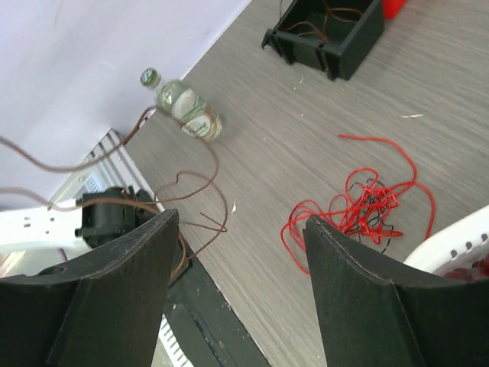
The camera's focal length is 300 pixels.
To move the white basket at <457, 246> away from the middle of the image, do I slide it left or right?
right

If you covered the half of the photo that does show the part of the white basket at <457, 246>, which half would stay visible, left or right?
left

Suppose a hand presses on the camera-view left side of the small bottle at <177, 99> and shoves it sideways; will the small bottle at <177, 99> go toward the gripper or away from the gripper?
toward the gripper

